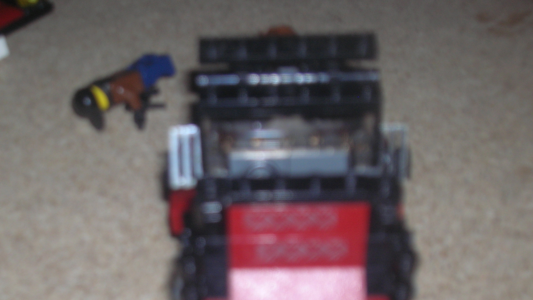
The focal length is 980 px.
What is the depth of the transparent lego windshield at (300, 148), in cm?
24.9
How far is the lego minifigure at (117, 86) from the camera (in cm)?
36.3
